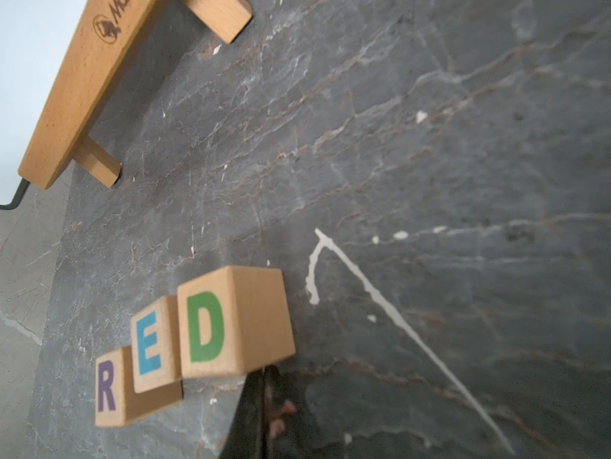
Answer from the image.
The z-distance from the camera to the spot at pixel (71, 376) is 199mm.
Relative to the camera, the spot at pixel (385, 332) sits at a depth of 81mm.
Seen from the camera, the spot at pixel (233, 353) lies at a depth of 72mm.
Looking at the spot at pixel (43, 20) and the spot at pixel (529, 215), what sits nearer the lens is the spot at pixel (529, 215).
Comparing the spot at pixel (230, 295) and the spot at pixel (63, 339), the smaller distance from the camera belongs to the spot at pixel (230, 295).
